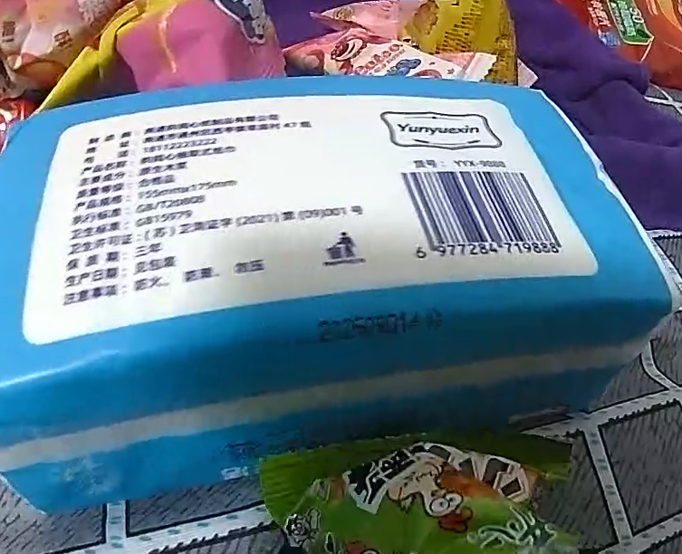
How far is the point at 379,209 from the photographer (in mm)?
111

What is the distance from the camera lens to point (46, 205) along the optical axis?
10.6 cm

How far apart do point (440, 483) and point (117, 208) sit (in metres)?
0.083

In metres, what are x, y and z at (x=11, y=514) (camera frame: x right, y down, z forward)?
(-0.086, 0.052, 0.113)

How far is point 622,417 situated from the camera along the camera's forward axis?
0.148 meters

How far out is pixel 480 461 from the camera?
10.4 cm

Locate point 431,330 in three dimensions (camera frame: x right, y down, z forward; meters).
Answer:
(0.017, 0.010, 0.101)

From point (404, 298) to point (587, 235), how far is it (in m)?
0.049

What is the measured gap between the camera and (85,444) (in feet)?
0.316

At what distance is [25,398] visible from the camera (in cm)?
8.4

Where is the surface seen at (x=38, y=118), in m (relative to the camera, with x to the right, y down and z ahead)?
(-0.080, -0.046, 0.128)

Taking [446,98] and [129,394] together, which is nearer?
[129,394]

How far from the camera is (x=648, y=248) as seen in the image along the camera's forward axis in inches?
4.72

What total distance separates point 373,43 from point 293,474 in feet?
0.588

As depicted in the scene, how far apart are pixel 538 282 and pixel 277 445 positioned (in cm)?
6.5

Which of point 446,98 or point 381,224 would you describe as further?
point 446,98

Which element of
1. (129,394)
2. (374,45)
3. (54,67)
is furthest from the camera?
(374,45)

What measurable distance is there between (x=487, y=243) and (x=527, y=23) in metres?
0.253

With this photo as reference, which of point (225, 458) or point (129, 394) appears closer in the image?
point (129, 394)

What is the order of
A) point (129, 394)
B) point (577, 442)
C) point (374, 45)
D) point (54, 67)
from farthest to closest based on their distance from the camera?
point (374, 45), point (54, 67), point (577, 442), point (129, 394)

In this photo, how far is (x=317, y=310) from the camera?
0.095m

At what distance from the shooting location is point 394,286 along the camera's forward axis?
0.326 ft

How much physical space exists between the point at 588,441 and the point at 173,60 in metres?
0.172
